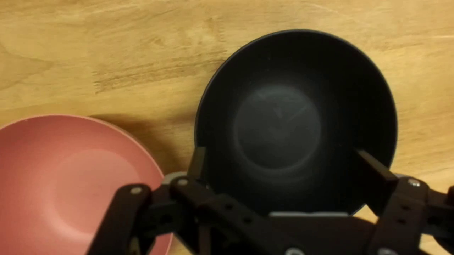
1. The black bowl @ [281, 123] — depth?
I'd estimate 270 mm.
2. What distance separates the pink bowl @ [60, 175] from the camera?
264 mm, roughly.
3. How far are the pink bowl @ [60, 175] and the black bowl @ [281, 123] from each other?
Just about 231 mm.
